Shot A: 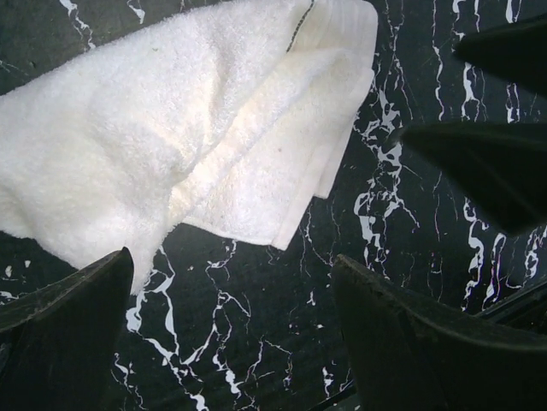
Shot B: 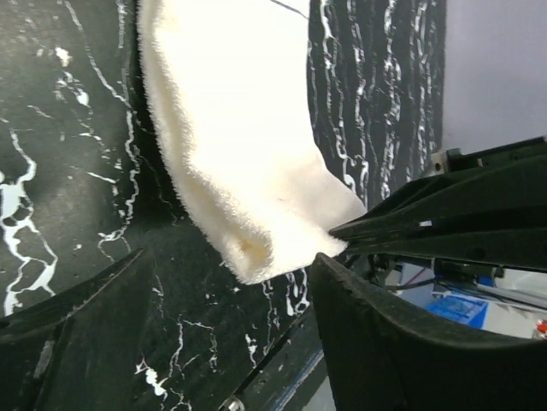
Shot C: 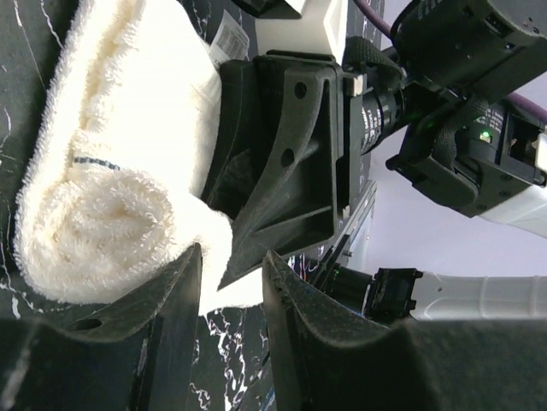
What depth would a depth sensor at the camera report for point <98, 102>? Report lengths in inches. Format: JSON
{"value_in": 5.5}

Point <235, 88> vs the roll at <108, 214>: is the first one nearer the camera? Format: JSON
{"value": false}

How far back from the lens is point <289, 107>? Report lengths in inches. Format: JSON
{"value_in": 6.9}

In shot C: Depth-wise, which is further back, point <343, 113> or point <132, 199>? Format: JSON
{"value": "point <343, 113>"}

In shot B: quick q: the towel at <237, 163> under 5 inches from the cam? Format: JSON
{"value": false}

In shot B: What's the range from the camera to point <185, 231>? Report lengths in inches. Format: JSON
{"value_in": 10.3}

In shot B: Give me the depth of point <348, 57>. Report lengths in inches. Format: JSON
{"value_in": 16.1}

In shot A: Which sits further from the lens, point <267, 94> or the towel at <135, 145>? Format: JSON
{"value": "point <267, 94>"}

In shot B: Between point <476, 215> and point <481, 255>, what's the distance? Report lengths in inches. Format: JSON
{"value_in": 1.0}

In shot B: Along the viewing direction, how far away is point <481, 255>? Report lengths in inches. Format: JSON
{"value_in": 8.3}

